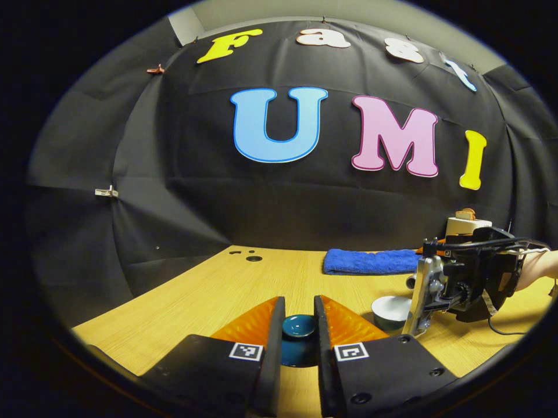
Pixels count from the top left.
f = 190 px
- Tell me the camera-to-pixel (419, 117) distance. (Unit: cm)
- 48.6 centimetres.
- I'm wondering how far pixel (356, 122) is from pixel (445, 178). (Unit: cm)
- 45.8 centimetres.
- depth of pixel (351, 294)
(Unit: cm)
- 34.0 centimetres.
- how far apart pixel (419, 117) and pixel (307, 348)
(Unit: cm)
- 84.7 centimetres.
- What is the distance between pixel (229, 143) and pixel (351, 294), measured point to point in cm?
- 61.9 centimetres.
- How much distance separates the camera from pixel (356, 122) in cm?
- 53.9 centimetres.
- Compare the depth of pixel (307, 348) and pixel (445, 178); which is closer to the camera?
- Pixel (307, 348).
